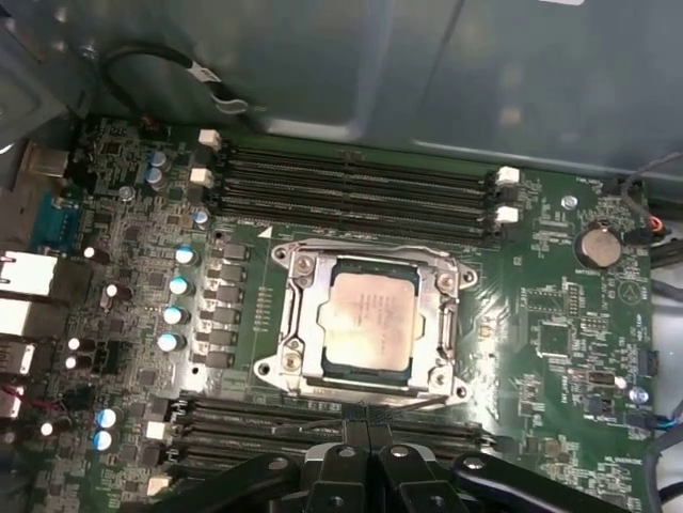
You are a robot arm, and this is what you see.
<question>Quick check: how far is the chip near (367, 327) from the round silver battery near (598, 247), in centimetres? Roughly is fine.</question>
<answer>13 centimetres</answer>
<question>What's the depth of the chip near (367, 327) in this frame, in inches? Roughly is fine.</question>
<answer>8 inches</answer>
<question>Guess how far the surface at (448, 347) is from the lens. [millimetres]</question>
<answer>202 millimetres</answer>
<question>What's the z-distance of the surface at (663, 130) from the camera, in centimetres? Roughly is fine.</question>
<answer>18 centimetres</answer>
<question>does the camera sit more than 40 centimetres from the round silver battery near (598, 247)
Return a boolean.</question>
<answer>False</answer>
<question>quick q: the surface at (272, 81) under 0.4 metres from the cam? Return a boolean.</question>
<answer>True</answer>
